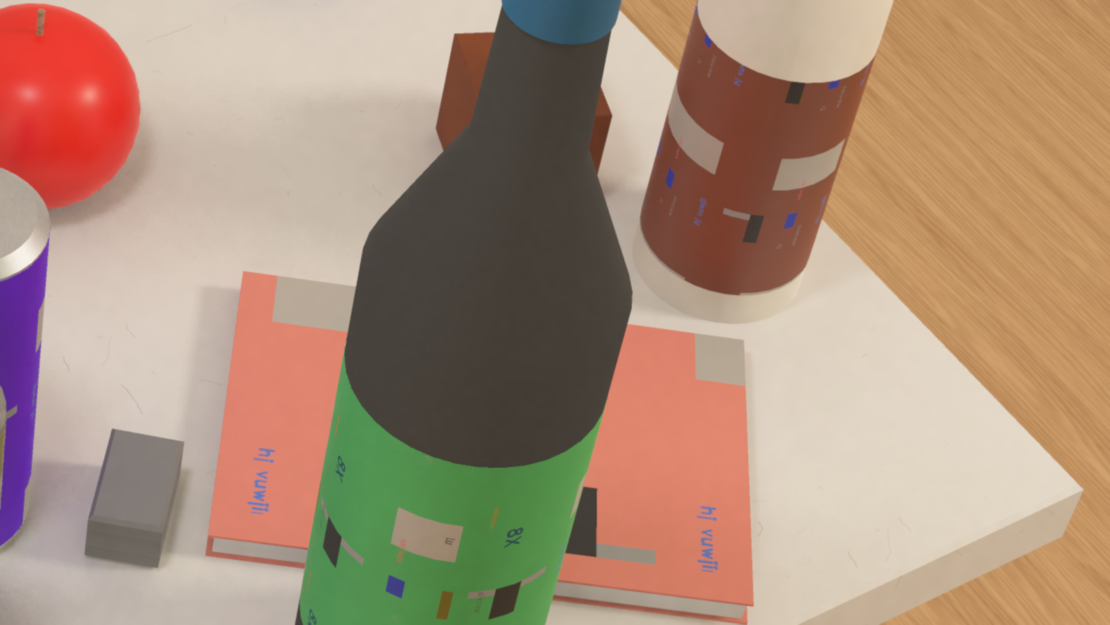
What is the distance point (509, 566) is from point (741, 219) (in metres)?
0.241

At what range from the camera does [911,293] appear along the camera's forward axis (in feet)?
7.314

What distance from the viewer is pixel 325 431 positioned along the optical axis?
101.0cm

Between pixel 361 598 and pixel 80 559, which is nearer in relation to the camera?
pixel 361 598

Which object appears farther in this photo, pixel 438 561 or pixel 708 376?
pixel 708 376

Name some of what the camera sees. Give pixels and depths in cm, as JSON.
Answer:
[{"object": "block", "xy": [134, 498], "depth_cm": 96.2}]

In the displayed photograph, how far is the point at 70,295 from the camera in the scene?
1049 millimetres

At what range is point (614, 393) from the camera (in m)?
1.047

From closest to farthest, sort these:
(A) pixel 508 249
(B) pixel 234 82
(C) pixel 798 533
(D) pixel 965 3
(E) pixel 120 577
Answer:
(A) pixel 508 249 → (E) pixel 120 577 → (C) pixel 798 533 → (B) pixel 234 82 → (D) pixel 965 3

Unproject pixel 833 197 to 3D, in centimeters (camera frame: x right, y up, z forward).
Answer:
(21.4, 8.8, 229.0)

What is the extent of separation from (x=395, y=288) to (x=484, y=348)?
3.0 centimetres

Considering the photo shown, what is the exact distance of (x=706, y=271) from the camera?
108.0 cm

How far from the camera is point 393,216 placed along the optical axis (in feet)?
2.661

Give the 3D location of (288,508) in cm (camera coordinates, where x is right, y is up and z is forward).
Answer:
(-8.8, -6.5, 98.4)

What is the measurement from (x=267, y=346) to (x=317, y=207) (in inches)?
3.38

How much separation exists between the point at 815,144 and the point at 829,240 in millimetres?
105

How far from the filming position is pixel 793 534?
1029 millimetres

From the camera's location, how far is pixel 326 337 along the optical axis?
104.1 cm
